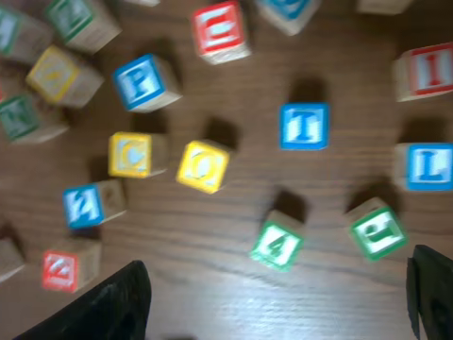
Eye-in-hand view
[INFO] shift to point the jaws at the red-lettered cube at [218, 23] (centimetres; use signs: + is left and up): (3.6, 7.5)
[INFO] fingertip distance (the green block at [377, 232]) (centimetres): 13.5
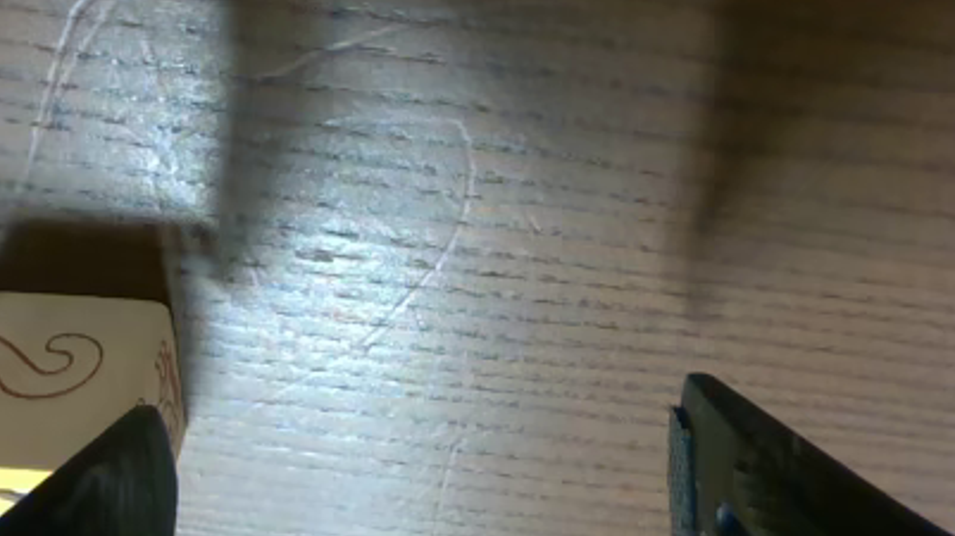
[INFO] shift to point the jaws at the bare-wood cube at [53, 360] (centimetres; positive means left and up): (4.5, 0.7)
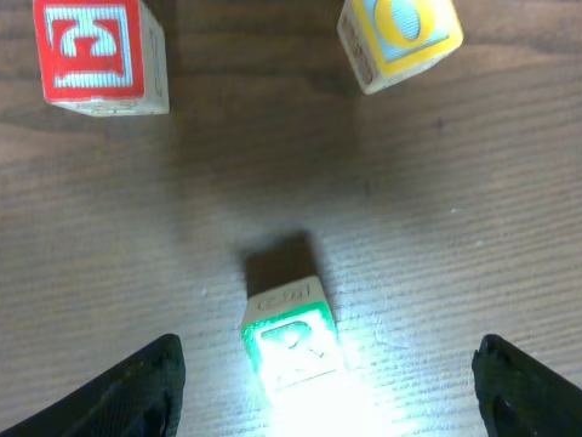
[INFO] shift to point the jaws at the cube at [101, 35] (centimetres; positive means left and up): (6.5, 7.0)
